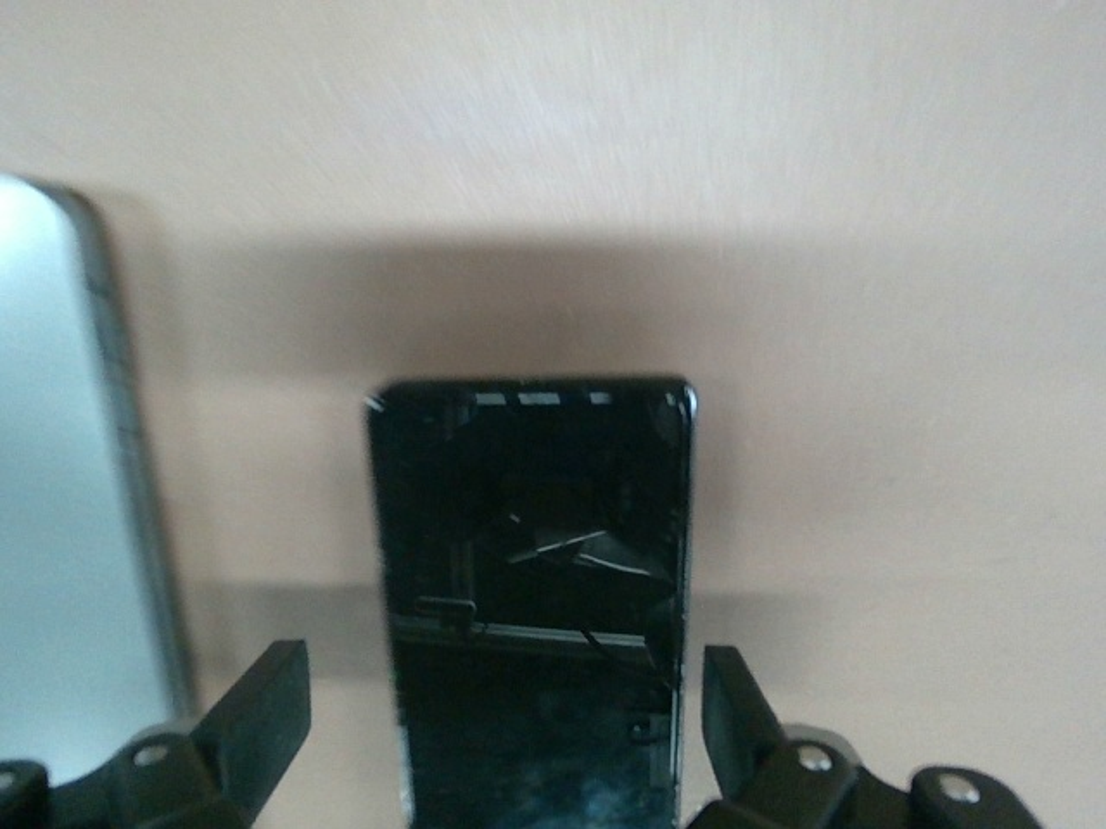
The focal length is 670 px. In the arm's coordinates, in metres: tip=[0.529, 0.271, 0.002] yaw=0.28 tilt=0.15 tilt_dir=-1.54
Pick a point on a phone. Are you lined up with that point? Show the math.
Phone: at (527, 570)
Where the gripper would land: (513, 660)
Gap right in the image ≈ 0.005 m
Gap up in the image ≈ 0.029 m
Image right, in the arm's axes = (cos(yaw), sin(yaw)) = (cos(0.28), sin(0.28)) = (0.961, 0.276)
Image up, in the arm's axes = (-sin(yaw), cos(yaw)) = (-0.276, 0.961)
Move = gap right × image right + gap up × image up = 0.005 × (0.961, 0.276) + 0.029 × (-0.276, 0.961) = (-0.003, 0.029) m
New position = tip + move = (0.529, 0.271) + (-0.003, 0.029) = (0.526, 0.300) m
Length of the move = √((-0.003)² + 0.029²) = 0.029 m
Lined up (within 0.02 m)? 0.029 ≥ 0.02, so no
